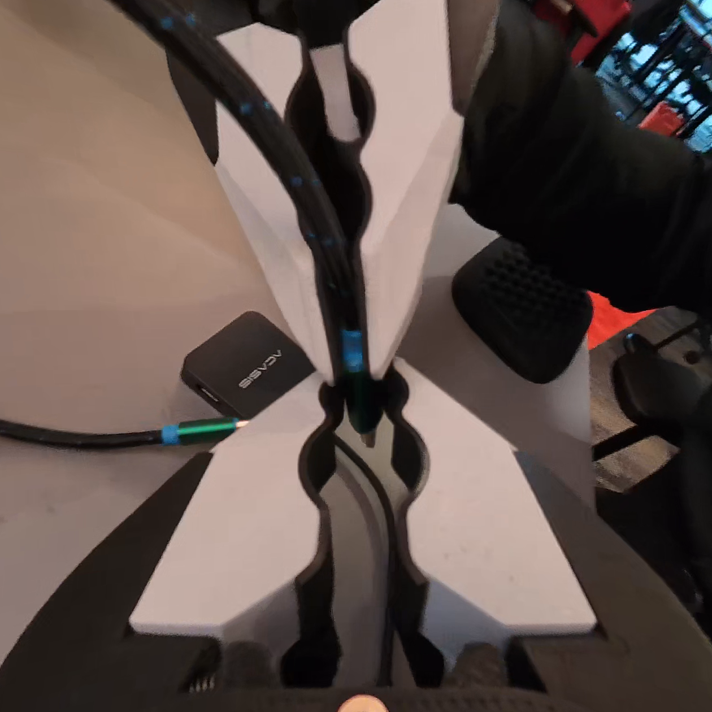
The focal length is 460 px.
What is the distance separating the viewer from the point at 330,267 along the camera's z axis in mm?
102

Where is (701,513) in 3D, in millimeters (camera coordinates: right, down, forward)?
(194, 89, 240)

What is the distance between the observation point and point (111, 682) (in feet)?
0.172

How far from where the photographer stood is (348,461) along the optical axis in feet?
0.840

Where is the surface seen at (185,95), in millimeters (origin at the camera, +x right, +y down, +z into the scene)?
(-45, -68, 133)

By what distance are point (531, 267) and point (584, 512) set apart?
1.331ft

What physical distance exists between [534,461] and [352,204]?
4.81 inches

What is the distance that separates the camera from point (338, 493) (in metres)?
0.241

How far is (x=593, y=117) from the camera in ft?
0.914

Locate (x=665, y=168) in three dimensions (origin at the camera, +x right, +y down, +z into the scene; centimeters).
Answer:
(20.7, -12.1, 31.5)

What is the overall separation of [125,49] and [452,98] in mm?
360

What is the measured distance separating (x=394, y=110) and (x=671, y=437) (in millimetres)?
347

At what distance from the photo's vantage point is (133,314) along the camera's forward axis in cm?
24.8

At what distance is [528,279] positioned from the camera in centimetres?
42.8

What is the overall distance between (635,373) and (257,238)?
0.350 m

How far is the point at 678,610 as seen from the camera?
59 millimetres

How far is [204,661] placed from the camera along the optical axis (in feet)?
0.184
